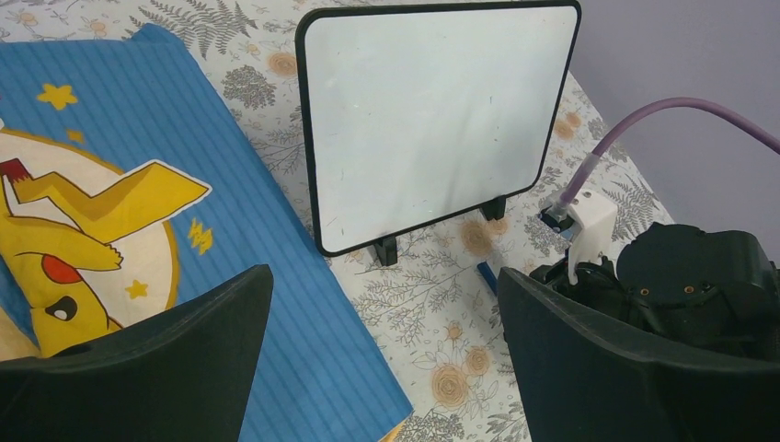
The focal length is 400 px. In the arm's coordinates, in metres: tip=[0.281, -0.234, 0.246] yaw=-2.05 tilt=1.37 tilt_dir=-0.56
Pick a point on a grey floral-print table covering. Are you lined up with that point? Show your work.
Grey floral-print table covering: at (423, 301)
Spot straight below the gripper: (299, 361)
Error right in the image: about 0.124 m
Error up in the image: about 0.070 m
Image right, in the arm's axes = (cos(yaw), sin(yaw)) = (cos(-2.05), sin(-2.05)) = (-0.461, -0.887)
Image up, in the arm's axes = (-sin(yaw), cos(yaw)) = (0.887, -0.461)
Move = error right * image right + error up * image up = 0.124 * (-0.461, -0.887) + 0.070 * (0.887, -0.461) = (0.005, -0.142) m
Goal = tip + move = (0.281, -0.234) + (0.005, -0.142) = (0.286, -0.376) m
Distance to move = sqrt(0.005^2 + (-0.142)^2) = 0.142 m
Lined up (within 0.02 m)? 0.142 >= 0.02, so no
